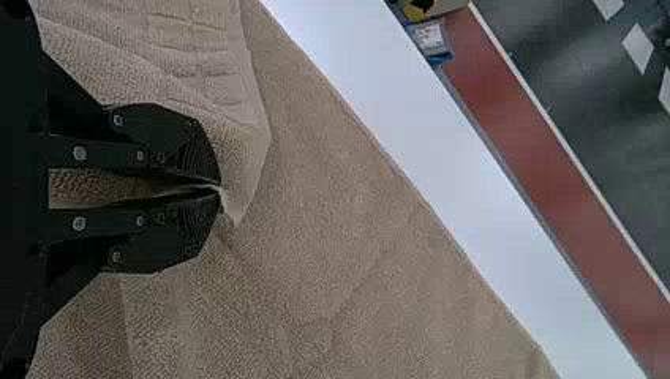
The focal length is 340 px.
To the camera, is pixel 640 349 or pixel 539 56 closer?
pixel 640 349

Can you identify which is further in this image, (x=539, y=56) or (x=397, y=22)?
(x=539, y=56)

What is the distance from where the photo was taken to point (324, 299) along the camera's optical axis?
0.24m

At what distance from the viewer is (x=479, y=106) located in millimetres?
2126

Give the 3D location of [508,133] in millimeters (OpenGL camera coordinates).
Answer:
(1117, 353, -2201)

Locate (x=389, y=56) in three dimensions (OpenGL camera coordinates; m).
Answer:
(0.060, 0.146, -0.378)

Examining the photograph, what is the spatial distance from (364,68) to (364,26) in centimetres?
6.1

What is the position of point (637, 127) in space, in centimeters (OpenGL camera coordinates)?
(331.4, 66.9, -371.1)

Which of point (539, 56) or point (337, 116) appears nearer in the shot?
point (337, 116)

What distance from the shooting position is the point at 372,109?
33.4 cm

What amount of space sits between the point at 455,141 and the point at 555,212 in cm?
220.6

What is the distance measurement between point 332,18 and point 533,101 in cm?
269.6

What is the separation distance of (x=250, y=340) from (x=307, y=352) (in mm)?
39

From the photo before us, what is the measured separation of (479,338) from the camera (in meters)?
0.30

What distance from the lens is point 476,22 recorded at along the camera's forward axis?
2514 mm

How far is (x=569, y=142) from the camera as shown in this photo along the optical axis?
2.61 m

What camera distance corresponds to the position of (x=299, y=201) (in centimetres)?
25.2

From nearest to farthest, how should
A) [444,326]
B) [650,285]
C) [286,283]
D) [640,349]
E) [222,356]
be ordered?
[222,356] → [286,283] → [444,326] → [640,349] → [650,285]

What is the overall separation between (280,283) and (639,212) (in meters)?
3.71

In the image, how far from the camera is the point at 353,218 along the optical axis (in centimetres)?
27.2

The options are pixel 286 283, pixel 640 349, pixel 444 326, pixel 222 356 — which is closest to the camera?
pixel 222 356

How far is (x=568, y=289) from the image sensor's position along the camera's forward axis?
0.40 m

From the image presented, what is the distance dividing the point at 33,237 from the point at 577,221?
2786 millimetres
